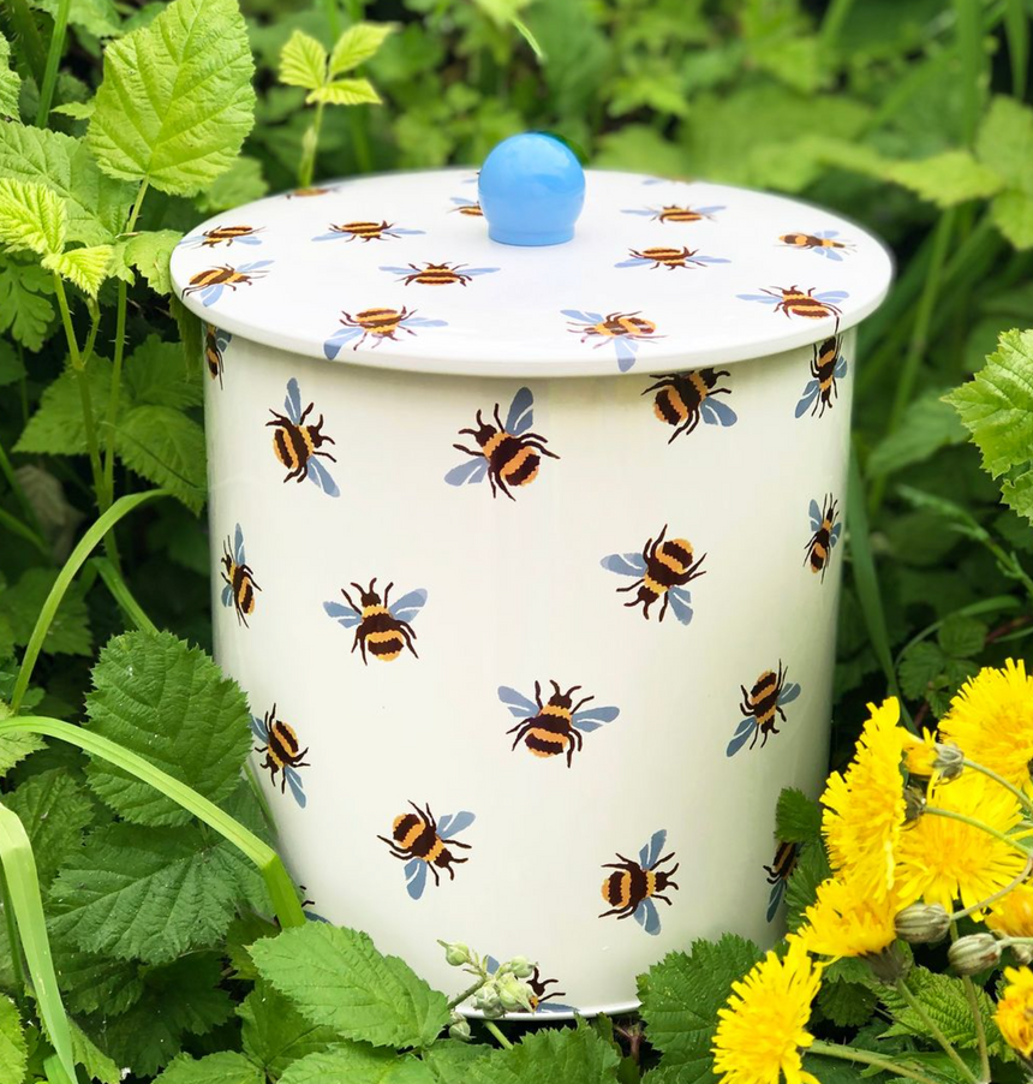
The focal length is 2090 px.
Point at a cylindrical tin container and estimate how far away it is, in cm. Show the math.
Location: (532, 555)
Opposite edges: (472, 177), (556, 1012)
Apparent size = sqrt((556 - 472)^2 + (1012 - 177)^2) = 839 px
Physical size: about 20.1 cm
Distance = focal length * physical size / apparent size = 2090 * 20.1 / 839 = 50.1 cm
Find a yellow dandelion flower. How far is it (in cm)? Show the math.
Location: (867, 803)
Opposite edges: (858, 877), (887, 700)
Apparent size = sqrt((887 - 858)^2 + (877 - 700)^2) = 179 px
Physical size: about 3.9 cm
Distance = focal length * physical size / apparent size = 2090 * 3.9 / 179 = 45.5 cm
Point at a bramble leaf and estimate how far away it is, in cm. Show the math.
Location: (352, 987)
Opposite edges: (256, 943), (443, 1028)
Apparent size = sqrt((443 - 256)^2 + (1028 - 943)^2) = 205 px
Physical size: about 4.8 cm
Distance = focal length * physical size / apparent size = 2090 * 4.8 / 205 = 48.9 cm
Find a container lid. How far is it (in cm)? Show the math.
Location: (532, 291)
Opposite edges: (172, 273), (887, 279)
Apparent size = sqrt((887 - 172)^2 + (279 - 273)^2) = 715 px
Physical size: about 17.2 cm
Distance = focal length * physical size / apparent size = 2090 * 17.2 / 715 = 50.3 cm
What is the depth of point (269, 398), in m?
0.495
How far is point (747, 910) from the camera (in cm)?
54.0
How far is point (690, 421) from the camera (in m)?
0.480
